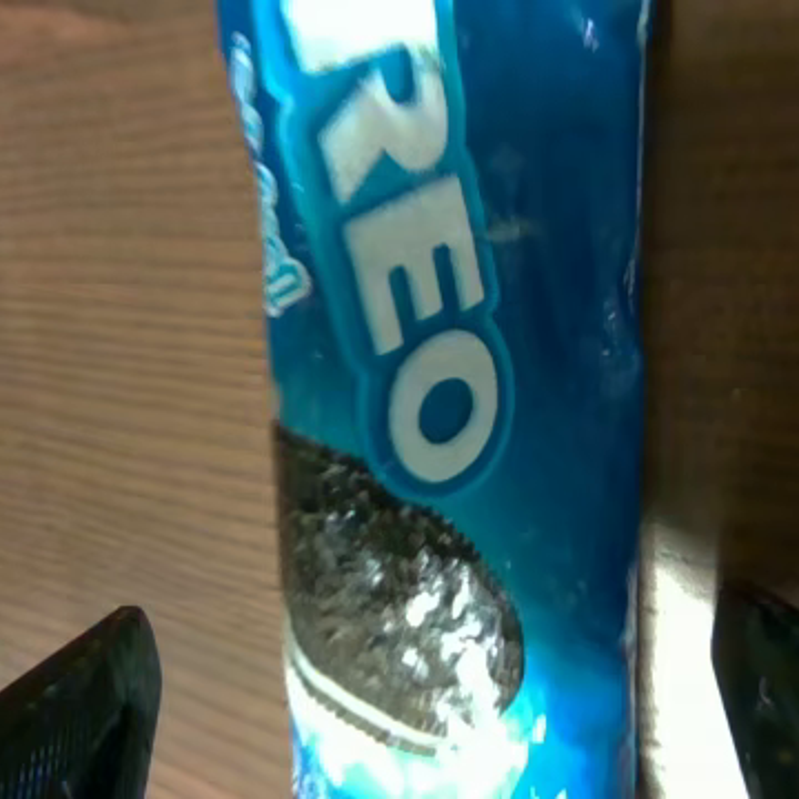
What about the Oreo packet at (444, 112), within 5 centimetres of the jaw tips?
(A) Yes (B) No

(B)

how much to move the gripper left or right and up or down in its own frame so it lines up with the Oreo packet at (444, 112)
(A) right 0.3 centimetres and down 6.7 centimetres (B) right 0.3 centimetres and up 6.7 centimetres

(B)

